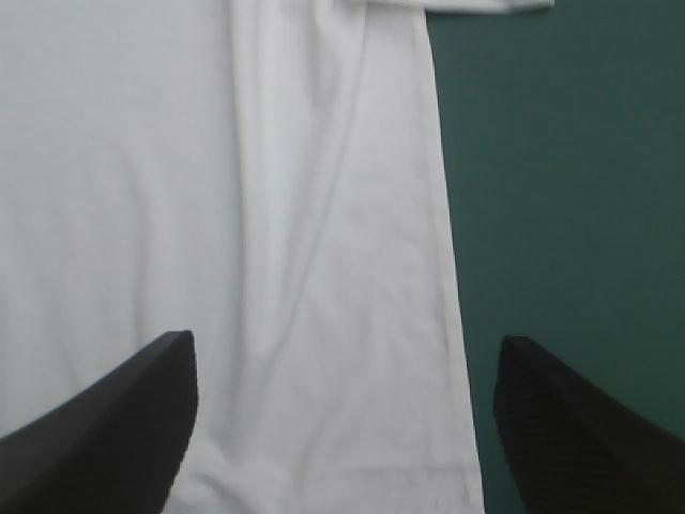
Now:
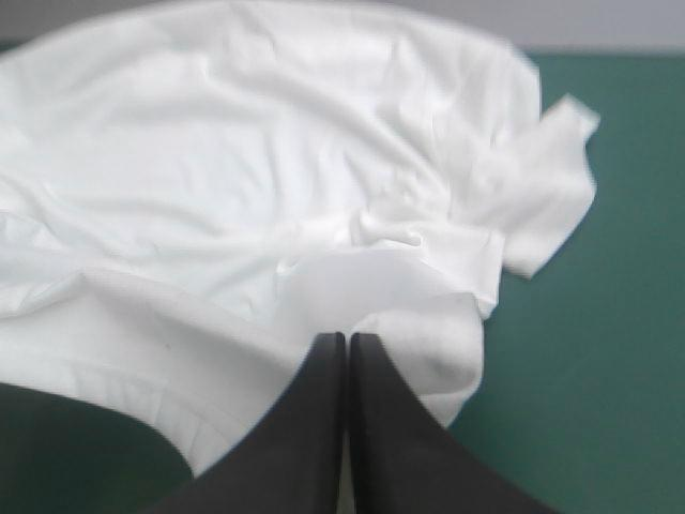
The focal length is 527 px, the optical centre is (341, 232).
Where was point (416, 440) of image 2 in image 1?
on the gripper
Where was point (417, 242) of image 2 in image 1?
out of view
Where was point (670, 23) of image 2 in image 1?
out of view
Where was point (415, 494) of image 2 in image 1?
on the gripper
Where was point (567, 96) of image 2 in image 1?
out of view
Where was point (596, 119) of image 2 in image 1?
out of view
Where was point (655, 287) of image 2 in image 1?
out of view
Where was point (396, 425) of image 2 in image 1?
on the gripper
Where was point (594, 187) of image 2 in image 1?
out of view
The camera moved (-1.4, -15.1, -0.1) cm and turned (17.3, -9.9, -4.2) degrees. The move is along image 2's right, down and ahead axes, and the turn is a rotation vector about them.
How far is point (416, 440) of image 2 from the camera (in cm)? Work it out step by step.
Match in image 1: it moves with the camera, so can't triangulate
Depth ≈ 7.7 cm
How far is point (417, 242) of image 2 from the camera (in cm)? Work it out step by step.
Match in image 1: out of view, so can't triangulate
Depth ≈ 36.9 cm
